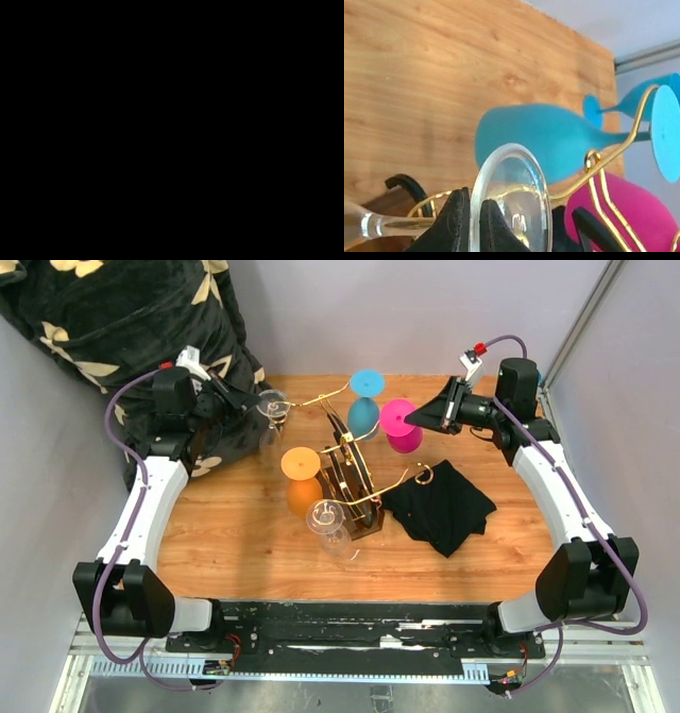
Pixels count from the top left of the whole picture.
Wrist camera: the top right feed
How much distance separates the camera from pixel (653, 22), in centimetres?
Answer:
Roughly 84.9 cm from the viewpoint.
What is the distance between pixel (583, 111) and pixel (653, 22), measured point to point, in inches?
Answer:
roughly 8.7 in
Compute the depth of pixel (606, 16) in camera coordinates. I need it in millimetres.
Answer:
815 mm.
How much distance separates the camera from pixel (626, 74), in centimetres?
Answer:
Depth: 101.5 cm.
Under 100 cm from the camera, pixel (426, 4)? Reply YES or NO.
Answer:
YES.
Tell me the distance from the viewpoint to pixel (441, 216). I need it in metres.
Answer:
It's about 0.117 m away.
